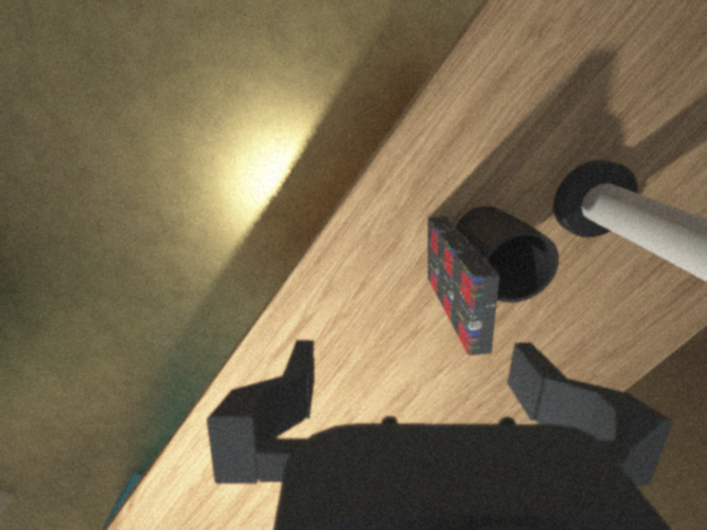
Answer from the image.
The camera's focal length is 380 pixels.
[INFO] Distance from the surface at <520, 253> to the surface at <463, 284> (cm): 13.6
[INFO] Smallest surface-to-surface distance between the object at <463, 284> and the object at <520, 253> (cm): 0.6
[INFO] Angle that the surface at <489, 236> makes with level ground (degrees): 89
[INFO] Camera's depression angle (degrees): 64
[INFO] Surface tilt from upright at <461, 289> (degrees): 0
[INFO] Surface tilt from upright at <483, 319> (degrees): 90
